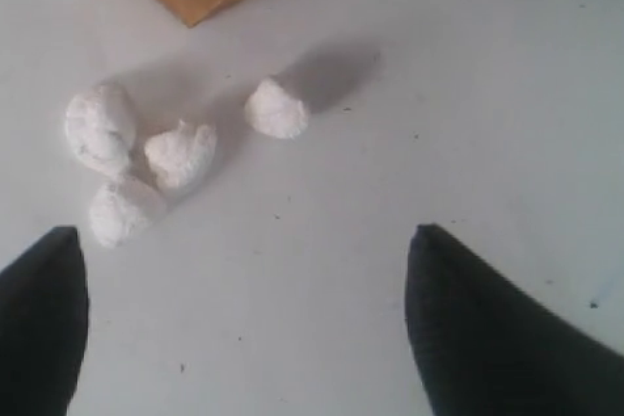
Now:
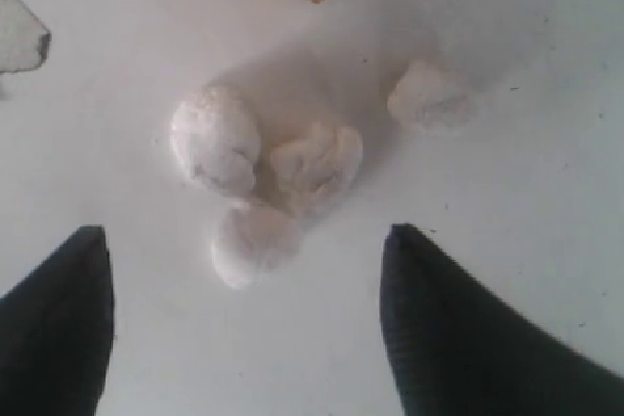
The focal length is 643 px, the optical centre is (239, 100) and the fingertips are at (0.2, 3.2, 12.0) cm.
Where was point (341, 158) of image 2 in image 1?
[199, 148]
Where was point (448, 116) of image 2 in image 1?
[290, 125]
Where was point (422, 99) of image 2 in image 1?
[269, 110]
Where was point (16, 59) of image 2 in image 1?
out of view
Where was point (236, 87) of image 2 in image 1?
[121, 87]
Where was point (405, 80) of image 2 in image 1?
[257, 94]
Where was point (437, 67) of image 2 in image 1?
[281, 85]
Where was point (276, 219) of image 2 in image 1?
[145, 193]
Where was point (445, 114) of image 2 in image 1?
[287, 123]
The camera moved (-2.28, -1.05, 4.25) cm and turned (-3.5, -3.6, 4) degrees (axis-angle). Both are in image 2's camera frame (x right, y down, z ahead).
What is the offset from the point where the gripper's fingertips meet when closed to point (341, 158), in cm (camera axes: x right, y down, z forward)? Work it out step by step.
Match in image 1: (199, 148)
Lens distortion: small
Corrected for the turn = (199, 148) rotated by (3.5, 3.6, -4) degrees = (242, 110)
Shift in x = 242 - 341 = -99 px
Pixels from centre = 242 - 239 = 3 px
Depth = (focal length * move right - pixels from centre * move ahead) / shift = (643 * (-2.28) - 3 * 4.25) / (-99) = (-1466.04 - 12.75) / (-99) = -1478.79 / (-99) = 14.9 cm
Right of the camera = (x - centre x) * depth / focal length = (341 - 239) * 14.9 / 643 = 2.4 cm
Down from the camera = (y - centre y) * depth / focal length = (158 - 100) * 14.9 / 643 = 1.3 cm
From the fingertips = (right, down, depth) - fingertips = (2.4, 1.3, 14.9) - (0.2, 3.2, 12.0) = (2.2, -1.9, 2.9) cm
Between the fingers? no
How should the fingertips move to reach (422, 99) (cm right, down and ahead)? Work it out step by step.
Match in image 1: (269, 110)
Lens distortion: small
Corrected for the turn = (269, 110) rotated by (3.5, 3.6, -4) degrees = (309, 67)
Shift in x = 309 - 422 = -113 px
Pixels from centre = 309 - 239 = 70 px
Depth = (focal length * move right - pixels from centre * move ahead) / shift = (643 * (-2.28) - 70 * 4.25) / (-113) = (-1466.04 - 297.5) / (-113) = -1763.54 / (-113) = 15.6 cm
Right of the camera = (x - centre x) * depth / focal length = (422 - 239) * 15.6 / 643 = 4.4 cm
Down from the camera = (y - centre y) * depth / focal length = (99 - 100) * 15.6 / 643 = 0.0 cm
From the fingertips = (right, down, depth) - fingertips = (4.4, 0.0, 15.6) - (0.2, 3.2, 12.0) = (4.2, -3.2, 3.6) cm
Between the fingers? no
